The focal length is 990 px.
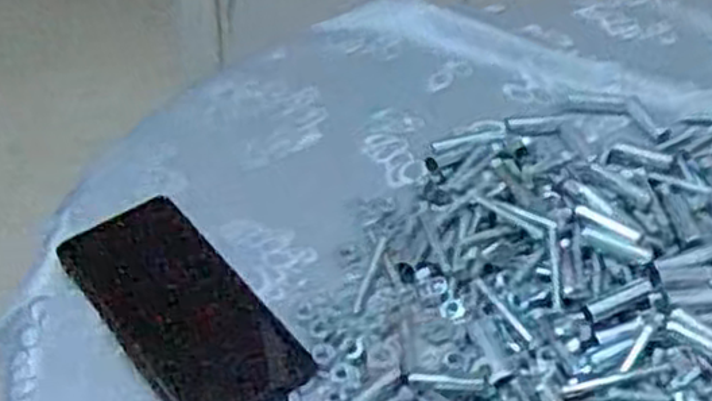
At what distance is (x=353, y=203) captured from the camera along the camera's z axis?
60.5cm

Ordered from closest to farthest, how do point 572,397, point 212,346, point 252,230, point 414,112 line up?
point 572,397, point 212,346, point 252,230, point 414,112

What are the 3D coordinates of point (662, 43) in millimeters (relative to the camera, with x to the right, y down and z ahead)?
(222, -113, 722)

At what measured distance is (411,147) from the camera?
644mm

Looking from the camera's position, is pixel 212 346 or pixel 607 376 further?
pixel 212 346

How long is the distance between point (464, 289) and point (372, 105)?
0.589 feet

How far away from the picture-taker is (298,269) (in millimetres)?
570

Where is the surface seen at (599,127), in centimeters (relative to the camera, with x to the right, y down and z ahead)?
(16.1, -4.8, 66.1)

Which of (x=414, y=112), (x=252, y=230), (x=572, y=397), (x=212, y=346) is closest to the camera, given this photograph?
(x=572, y=397)

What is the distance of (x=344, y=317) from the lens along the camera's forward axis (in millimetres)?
542

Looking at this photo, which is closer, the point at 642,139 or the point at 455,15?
the point at 642,139

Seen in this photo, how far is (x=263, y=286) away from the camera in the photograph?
556 millimetres

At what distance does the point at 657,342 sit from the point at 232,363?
0.712 ft

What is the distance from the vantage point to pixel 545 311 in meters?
0.533

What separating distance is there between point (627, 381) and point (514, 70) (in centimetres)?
28.8

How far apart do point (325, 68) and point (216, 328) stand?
24.2cm

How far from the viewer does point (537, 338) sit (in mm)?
521

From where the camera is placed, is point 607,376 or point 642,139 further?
point 642,139

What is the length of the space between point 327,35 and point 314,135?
107 millimetres

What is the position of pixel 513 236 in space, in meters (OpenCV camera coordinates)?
(0.090, 0.021, 0.568)

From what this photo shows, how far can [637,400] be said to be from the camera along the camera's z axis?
467 millimetres

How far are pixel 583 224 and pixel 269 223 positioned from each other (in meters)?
0.185

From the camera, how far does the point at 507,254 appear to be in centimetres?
55.7
